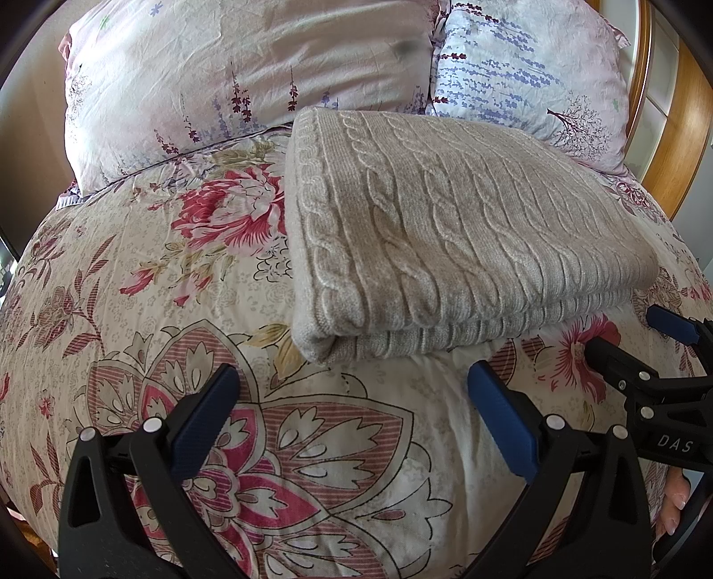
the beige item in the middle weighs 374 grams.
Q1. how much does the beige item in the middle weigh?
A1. 374 grams

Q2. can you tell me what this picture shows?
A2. a beige cable-knit garment lies folded on a bed with floral bedding and pillows, with black and blue grippers in front of it.

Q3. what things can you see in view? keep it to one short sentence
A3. there's a folded beige knit, a floral bed cover, two pillows, two grippers and part of a hand.

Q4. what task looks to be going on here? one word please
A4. folding

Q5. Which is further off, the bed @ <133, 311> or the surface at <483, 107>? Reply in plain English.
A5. Comparing the surface at <483, 107> and the bed @ <133, 311>, the more distant object is the surface at <483, 107>.

